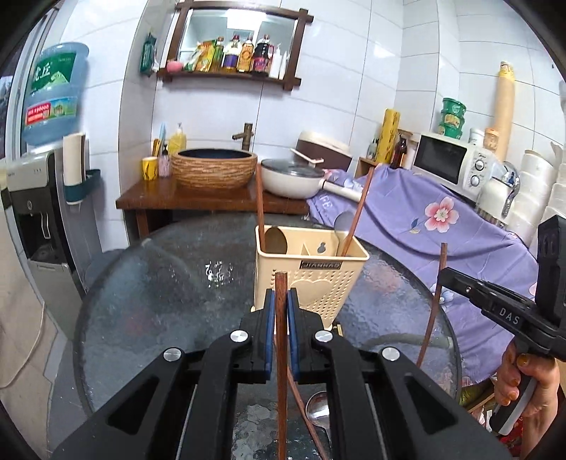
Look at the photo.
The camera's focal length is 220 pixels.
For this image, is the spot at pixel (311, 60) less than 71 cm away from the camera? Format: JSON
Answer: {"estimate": false}
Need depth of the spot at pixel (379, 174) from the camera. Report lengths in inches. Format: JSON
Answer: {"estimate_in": 42.7}
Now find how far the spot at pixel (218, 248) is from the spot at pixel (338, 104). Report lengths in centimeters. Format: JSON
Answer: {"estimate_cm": 114.6}
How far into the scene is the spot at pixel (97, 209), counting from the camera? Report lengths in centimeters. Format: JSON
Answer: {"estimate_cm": 70.0}
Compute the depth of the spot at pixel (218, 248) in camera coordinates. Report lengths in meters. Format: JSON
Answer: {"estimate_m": 0.510}
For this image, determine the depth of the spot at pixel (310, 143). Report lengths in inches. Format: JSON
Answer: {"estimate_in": 39.2}
